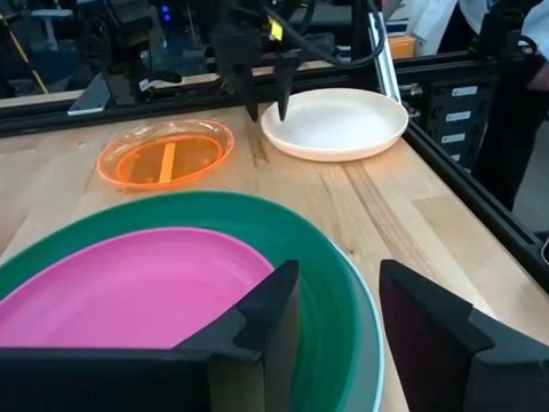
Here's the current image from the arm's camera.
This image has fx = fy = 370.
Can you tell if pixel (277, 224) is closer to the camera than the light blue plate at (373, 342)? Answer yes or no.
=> No
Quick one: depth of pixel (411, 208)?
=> 33.7 cm or so.
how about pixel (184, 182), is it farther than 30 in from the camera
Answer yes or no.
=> No
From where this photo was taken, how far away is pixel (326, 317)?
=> Depth: 21.8 cm.
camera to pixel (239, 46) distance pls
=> Looks like 39.3 cm.
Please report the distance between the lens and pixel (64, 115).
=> Approximately 55.3 cm.
